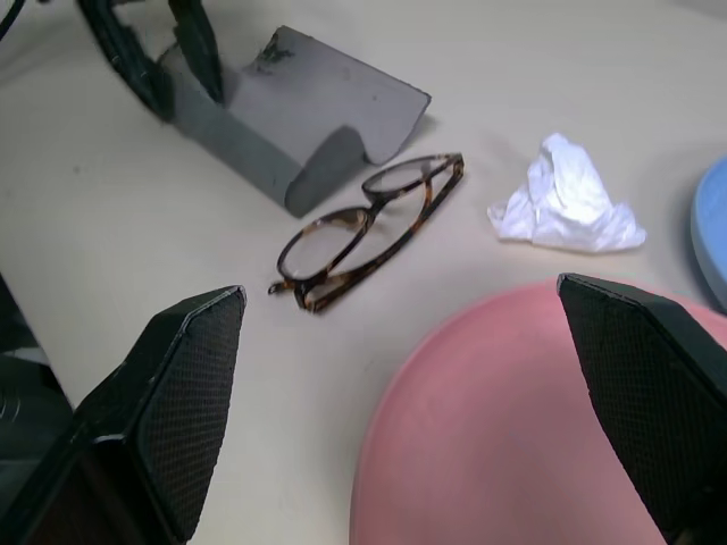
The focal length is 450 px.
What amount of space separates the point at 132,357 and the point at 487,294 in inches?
7.06

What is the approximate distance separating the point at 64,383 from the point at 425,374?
0.15m

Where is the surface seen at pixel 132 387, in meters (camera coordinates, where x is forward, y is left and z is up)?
(0.060, 0.031, -0.016)

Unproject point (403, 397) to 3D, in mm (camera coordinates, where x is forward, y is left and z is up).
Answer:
(169, -17, -49)

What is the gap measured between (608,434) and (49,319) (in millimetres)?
224

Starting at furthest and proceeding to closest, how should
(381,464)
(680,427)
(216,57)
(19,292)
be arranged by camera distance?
(216,57)
(19,292)
(381,464)
(680,427)

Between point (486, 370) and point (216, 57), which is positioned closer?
point (486, 370)

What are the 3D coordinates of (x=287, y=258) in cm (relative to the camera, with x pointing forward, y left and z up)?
(22.8, 3.6, 0.5)

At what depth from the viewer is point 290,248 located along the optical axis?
233mm

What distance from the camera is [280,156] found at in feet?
0.77

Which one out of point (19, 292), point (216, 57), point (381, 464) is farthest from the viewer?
point (216, 57)

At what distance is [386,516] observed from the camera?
147 mm

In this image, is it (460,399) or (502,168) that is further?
(502,168)

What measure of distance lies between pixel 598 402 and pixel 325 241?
0.17 metres

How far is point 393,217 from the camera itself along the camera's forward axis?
24.8cm

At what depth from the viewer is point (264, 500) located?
0.16m

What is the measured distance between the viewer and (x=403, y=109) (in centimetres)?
30.1

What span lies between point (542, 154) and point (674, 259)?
89 millimetres

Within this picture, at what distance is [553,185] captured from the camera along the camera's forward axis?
22.2cm

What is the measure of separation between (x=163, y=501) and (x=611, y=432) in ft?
0.25

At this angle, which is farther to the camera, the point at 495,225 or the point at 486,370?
the point at 495,225

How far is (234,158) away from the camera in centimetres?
25.8

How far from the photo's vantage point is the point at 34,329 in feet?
0.66
